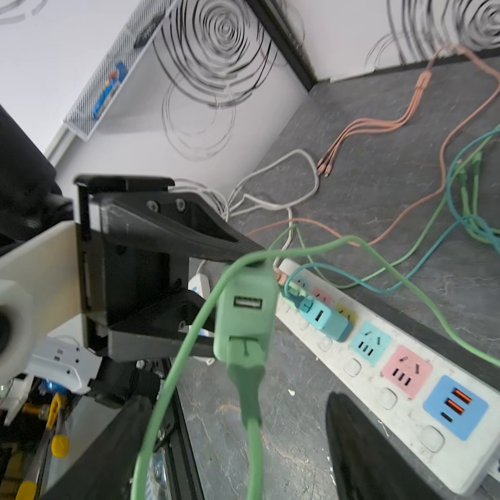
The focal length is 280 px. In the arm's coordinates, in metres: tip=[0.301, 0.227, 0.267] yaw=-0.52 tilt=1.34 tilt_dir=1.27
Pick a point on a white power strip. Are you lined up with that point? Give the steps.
White power strip: at (453, 419)
Going straight down, the gripper lands at: (240, 410)
Offset right in the picture ≈ 0.031 m
Offset up in the picture ≈ 0.035 m, ignoring height (the point only appears below the landing spot because of the viewpoint)
Picture right, in the arm's axes = (cos(yaw), sin(yaw)) = (cos(-0.52), sin(-0.52)) = (0.868, -0.497)
Picture up, in the arm's axes = (-sin(yaw), cos(yaw)) = (0.497, 0.868)
Move = offset right × picture right + offset up × picture up = 0.031 × (0.868, -0.497) + 0.035 × (0.497, 0.868) = (0.044, 0.015) m
Goal = tip + move = (0.301, 0.227) + (0.044, 0.015) = (0.345, 0.242) m
Distance to move = √(0.044² + 0.015²) = 0.046 m
Lined up (within 0.02 m)? 0.046 ≥ 0.02, so no
